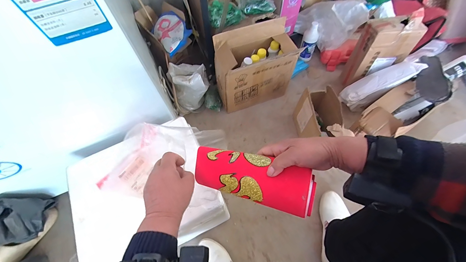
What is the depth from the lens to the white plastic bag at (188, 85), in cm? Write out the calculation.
Opposite edges: (184, 63), (184, 114)
Real span across the view ≈ 19.9 cm
Span in pixels = 114 − 63 = 51 px
Focal length ≈ 200 px
Depth = focal length × real span ÷ span in pixels = 200 × 19.9 ÷ 51 = 78.0 cm
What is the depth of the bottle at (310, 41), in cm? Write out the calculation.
Opposite edges: (316, 21), (302, 60)
Real span across the view ≈ 18.8 cm
Span in pixels = √((316 − 302)² + (60 − 21)²) = 41 px
Depth = focal length × real span ÷ span in pixels = 200 × 18.8 ÷ 41 = 91.7 cm
